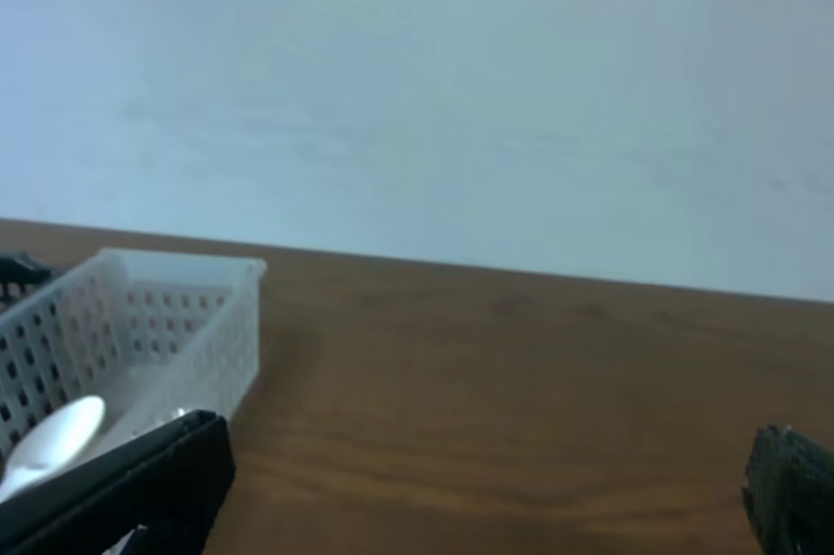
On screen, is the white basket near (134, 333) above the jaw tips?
Yes.

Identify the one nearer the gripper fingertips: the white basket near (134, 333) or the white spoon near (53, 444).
The white spoon.

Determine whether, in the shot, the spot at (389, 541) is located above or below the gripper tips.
Below.

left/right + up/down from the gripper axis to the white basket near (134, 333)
0.268 m left and 0.152 m down.

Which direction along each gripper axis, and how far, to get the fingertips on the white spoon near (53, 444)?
0.256 m left, 0.162 m down and 0.177 m forward.

